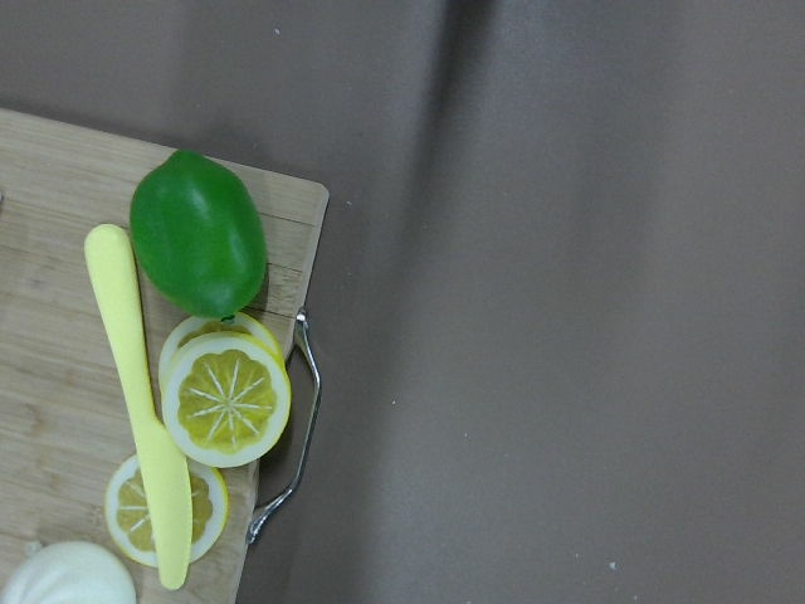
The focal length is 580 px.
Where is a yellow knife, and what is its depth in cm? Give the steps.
Location: (107, 248)
Edges: (104, 224), (186, 575)
Size in pixels = √((186 - 104)² + (575 - 224)²) = 360 px
Physical size ≈ 17.1 cm
Depth = focal length × physical size / size in pixels = 580 × 17.1 / 360 = 27.6 cm
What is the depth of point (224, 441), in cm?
26.2
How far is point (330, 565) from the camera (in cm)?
29.4
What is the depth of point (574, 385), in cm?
28.9
